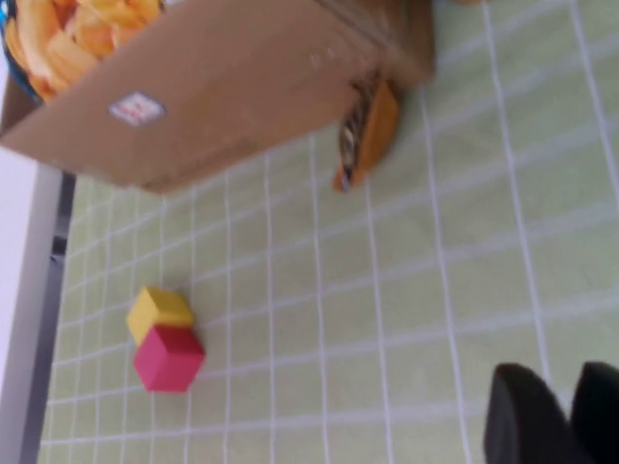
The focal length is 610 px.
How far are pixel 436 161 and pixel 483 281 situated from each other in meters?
0.081

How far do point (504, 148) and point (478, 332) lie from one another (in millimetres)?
101

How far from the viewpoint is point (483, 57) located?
0.363m

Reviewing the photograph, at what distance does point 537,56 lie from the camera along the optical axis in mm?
339

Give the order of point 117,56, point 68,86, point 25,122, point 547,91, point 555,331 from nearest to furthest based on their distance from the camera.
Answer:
point 555,331
point 547,91
point 117,56
point 68,86
point 25,122

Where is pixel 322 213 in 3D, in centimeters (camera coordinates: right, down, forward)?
(0.9, -1.3, 42.2)

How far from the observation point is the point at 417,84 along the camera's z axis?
15.34 inches

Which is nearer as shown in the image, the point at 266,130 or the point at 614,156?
the point at 614,156

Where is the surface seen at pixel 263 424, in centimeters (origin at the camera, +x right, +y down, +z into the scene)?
(-3.1, 13.0, 41.2)

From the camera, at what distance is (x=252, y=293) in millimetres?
452

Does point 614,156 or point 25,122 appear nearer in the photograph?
point 614,156

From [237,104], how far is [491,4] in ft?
0.553

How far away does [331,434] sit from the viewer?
0.371 m

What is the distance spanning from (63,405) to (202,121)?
0.345 m

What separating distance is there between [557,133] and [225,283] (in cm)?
26.5

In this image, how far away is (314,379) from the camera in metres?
0.391

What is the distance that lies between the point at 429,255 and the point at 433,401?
8.2 cm

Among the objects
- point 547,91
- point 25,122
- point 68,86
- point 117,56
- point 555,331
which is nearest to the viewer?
point 555,331

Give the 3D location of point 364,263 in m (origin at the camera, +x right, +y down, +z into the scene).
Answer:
(0.035, 0.020, 0.386)

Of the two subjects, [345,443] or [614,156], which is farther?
[345,443]

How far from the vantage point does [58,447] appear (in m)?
0.590

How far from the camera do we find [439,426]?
0.324 metres

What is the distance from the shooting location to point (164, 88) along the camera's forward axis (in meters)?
0.390
